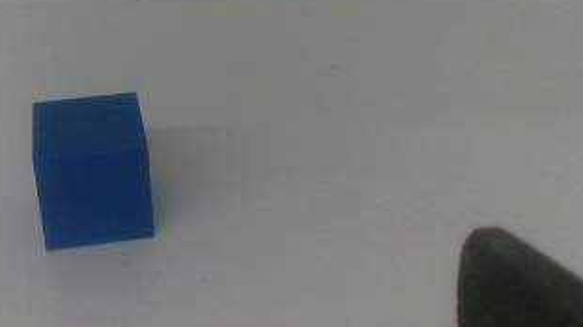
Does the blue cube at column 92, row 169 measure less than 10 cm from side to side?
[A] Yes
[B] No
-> [A]
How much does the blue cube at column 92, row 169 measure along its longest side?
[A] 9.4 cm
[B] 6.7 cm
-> [B]
